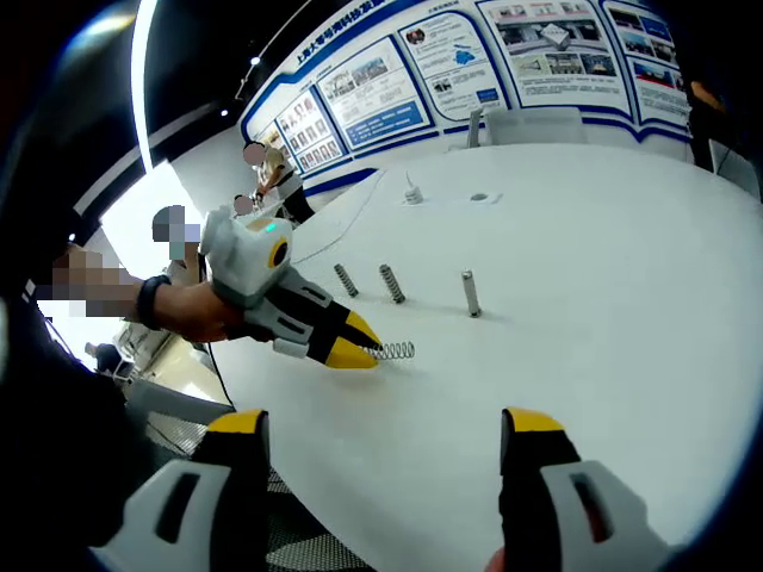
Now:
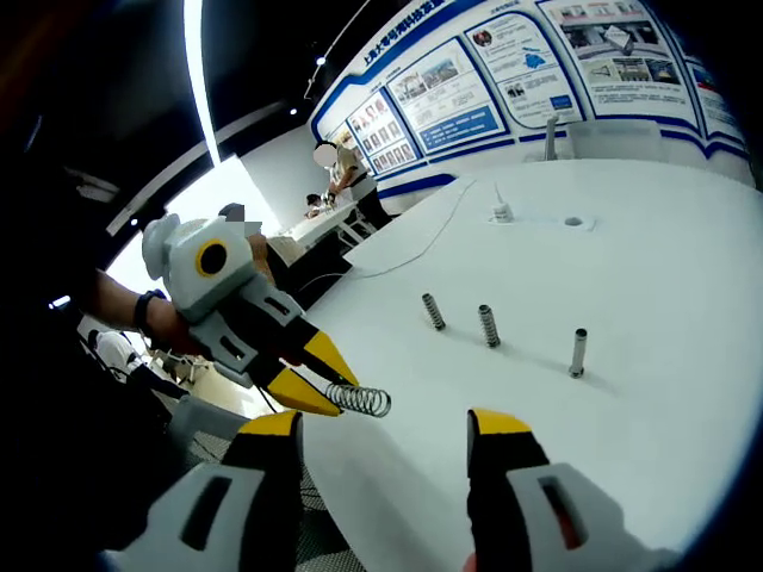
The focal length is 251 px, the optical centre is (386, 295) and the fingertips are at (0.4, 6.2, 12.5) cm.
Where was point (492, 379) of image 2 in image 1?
[399, 328]
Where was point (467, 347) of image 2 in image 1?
[376, 306]
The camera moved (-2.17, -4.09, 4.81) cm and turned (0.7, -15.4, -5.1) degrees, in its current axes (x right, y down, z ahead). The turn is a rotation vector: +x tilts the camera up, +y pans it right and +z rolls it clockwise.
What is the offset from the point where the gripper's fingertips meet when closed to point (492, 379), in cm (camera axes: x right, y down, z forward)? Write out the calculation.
Same point in image 1: (399, 328)
Lens distortion: too large to triangulate
Estimated depth ≈ 23.9 cm
Right of the camera ≈ 11.3 cm
Down from the camera ≈ 8.9 cm
From the fingertips = (right, down, depth) − fingertips = (11.3, 8.9, 23.9) − (0.4, 6.2, 12.5) = (10.9, 2.7, 11.4) cm
Between the fingers? no
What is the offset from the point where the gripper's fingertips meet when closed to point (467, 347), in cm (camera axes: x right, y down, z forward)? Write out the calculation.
Same point in image 1: (376, 306)
Lens distortion: too large to triangulate
Estimated depth ≈ 29.3 cm
Right of the camera ≈ 10.0 cm
Down from the camera ≈ 6.4 cm
From the fingertips = (right, down, depth) − fingertips = (10.0, 6.4, 29.3) − (0.4, 6.2, 12.5) = (9.6, 0.2, 16.8) cm
Between the fingers? no
